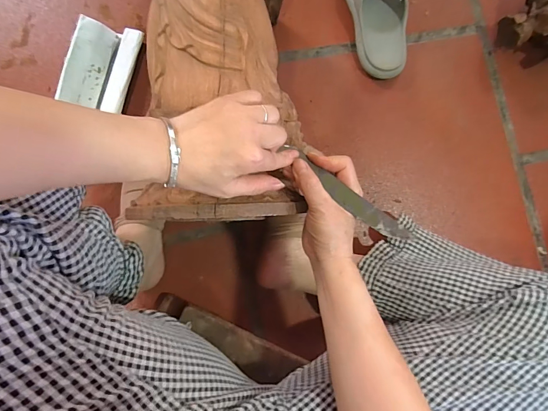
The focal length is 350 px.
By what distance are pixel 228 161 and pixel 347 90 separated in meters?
0.370

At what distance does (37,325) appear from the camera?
0.208 metres

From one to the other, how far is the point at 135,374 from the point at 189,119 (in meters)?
0.200

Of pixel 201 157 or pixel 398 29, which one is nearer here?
pixel 201 157

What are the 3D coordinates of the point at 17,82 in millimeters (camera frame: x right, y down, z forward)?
(-405, -197, 562)

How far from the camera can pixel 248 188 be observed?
33.5 cm

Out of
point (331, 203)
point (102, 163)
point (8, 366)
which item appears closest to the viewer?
point (8, 366)

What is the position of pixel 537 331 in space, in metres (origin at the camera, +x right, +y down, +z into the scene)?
(0.300, 0.142, 0.393)

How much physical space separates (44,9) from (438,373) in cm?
78.4

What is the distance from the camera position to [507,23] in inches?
21.98

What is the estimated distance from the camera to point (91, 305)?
10.02 inches

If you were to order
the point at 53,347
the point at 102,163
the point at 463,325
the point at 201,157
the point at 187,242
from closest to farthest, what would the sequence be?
the point at 53,347
the point at 102,163
the point at 201,157
the point at 463,325
the point at 187,242

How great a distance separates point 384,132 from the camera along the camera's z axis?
1.943 feet

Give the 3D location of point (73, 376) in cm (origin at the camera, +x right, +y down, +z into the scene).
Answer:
(-11.9, 10.1, 22.3)

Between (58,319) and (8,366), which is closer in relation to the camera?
(8,366)

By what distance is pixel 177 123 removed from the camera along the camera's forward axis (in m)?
0.296

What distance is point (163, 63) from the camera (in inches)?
15.67

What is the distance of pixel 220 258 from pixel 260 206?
24.0 centimetres

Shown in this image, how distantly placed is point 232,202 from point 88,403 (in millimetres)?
194

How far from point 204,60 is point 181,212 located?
168mm

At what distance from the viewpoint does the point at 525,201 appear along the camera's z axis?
605 mm

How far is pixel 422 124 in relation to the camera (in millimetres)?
593

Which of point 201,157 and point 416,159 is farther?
point 416,159
